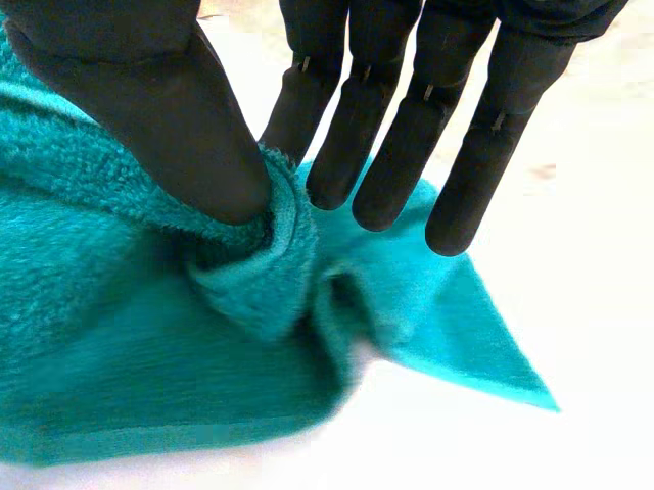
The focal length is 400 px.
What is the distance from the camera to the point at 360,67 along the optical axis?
12.8 cm

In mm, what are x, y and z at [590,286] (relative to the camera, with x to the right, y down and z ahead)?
(319, 54, 477)

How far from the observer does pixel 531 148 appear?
54.6cm

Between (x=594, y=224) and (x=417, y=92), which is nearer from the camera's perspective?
(x=417, y=92)

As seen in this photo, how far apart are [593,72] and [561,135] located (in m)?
0.08

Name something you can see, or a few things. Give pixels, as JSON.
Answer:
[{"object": "green towel", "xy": [154, 347]}]

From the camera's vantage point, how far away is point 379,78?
0.423ft

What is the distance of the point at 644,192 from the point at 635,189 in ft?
0.03

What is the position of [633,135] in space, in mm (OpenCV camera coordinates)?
(381, -131, 490)

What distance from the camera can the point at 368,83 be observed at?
0.423 feet

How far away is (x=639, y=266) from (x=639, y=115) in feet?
0.63

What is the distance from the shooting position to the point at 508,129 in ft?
0.38

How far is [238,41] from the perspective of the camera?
0.66m

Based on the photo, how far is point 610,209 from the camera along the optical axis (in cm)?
52.0

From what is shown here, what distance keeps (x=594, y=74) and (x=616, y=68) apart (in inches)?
0.88

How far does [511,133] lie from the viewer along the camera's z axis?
116mm
